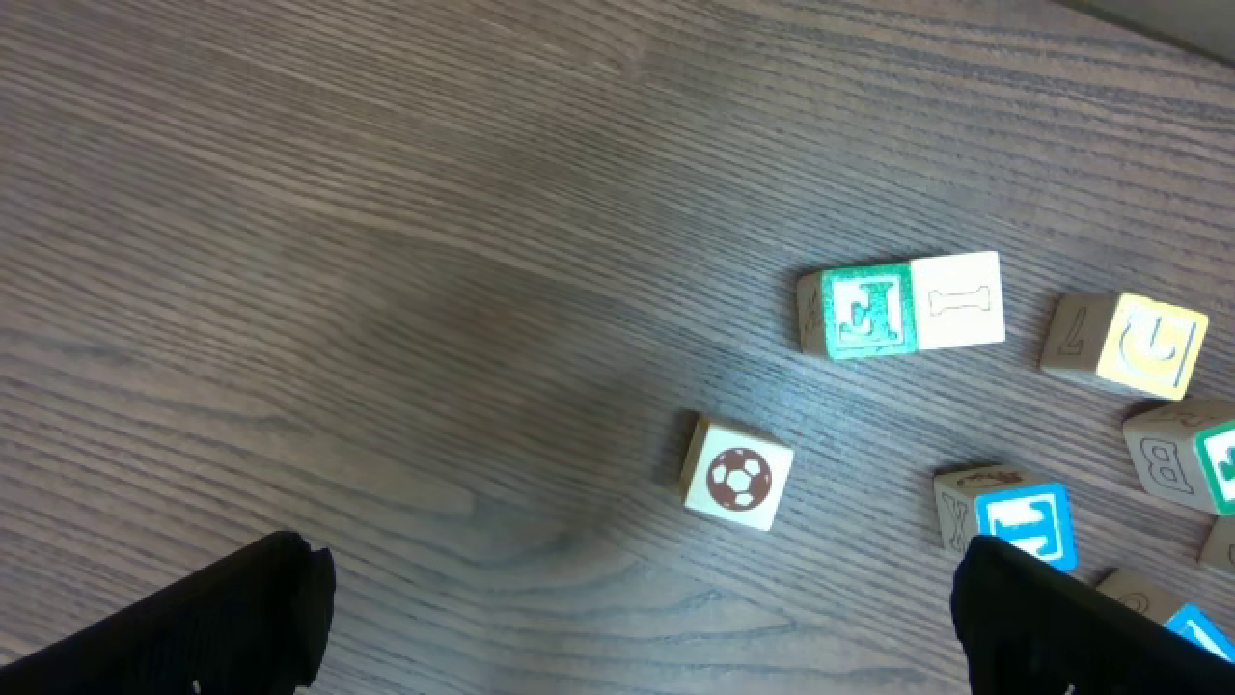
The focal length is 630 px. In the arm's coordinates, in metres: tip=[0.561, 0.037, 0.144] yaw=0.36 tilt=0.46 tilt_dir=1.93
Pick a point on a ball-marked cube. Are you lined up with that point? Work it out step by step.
Ball-marked cube: at (736, 472)
Where the gripper would land: (616, 437)
Gap right in the picture: about 0.040 m
Gap up in the picture: about -0.007 m
Picture right, in the arm's axes = (cos(yaw), sin(yaw)) = (cos(0.36), sin(0.36)) = (0.936, 0.352)
Picture up, in the arm's axes = (-sin(yaw), cos(yaw)) = (-0.352, 0.936)
Move = gap right * picture right + gap up * picture up = 0.040 * (0.936, 0.352) + (-0.007) * (-0.352, 0.936) = (0.040, 0.008) m
Target = tip + move = (0.561, 0.037) + (0.040, 0.008) = (0.601, 0.045) m
Length of the move = sqrt(0.040^2 + 0.008^2) = 0.041 m
Lined up (within 0.02 m)? 0.041 >= 0.02, so no
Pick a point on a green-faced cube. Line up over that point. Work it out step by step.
Green-faced cube: at (855, 300)
Where the gripper would land: (616, 437)
Gap right in the picture: about 0.079 m
Gap up in the picture: about 0.051 m
Picture right, in the arm's axes = (cos(yaw), sin(yaw)) = (cos(0.36), sin(0.36)) = (0.936, 0.352)
Picture up, in the arm's axes = (-sin(yaw), cos(yaw)) = (-0.352, 0.936)
Move = gap right * picture right + gap up * picture up = 0.079 * (0.936, 0.352) + 0.051 * (-0.352, 0.936) = (0.056, 0.076) m
Target = tip + move = (0.561, 0.037) + (0.056, 0.076) = (0.617, 0.113) m
Length of the move = sqrt(0.056^2 + 0.076^2) = 0.094 m
Lined up before the move (within 0.02 m)? 0.094 >= 0.02, so no
